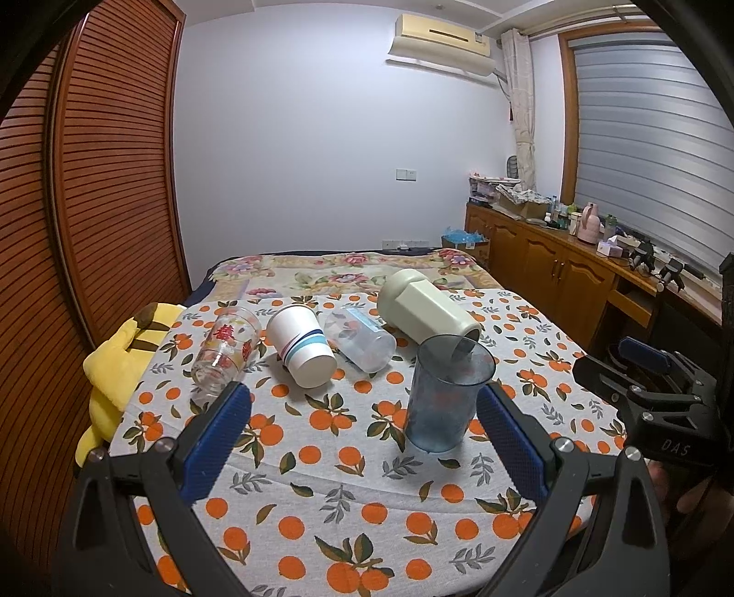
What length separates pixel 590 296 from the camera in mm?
1136

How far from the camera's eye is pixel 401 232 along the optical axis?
2386 mm

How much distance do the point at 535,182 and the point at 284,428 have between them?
2470 mm

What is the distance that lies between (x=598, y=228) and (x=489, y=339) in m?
1.538

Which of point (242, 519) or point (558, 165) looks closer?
point (242, 519)

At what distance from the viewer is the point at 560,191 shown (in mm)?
1638

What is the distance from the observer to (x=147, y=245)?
32.89 inches

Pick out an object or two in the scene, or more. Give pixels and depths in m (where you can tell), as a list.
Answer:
- cream faceted cup [426, 312]: 0.349 m
- floral bed [348, 270]: 1.349 m
- translucent blue cup [447, 392]: 0.198 m
- cloth-covered table [321, 496]: 0.196 m
- yellow plush [124, 358]
- wooden wardrobe [91, 184]

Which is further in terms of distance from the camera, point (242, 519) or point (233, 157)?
point (233, 157)

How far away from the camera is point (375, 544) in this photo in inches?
6.21

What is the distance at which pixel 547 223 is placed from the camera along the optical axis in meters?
1.612

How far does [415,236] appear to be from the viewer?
2425 mm

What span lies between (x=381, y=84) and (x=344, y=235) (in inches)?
52.57

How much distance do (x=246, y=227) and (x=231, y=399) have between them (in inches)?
90.56

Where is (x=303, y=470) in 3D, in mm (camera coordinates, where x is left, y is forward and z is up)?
(55, 217, -148)

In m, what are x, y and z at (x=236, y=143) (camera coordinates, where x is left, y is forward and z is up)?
(0.989, 1.753, 1.241)

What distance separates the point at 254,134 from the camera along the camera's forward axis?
1752 millimetres
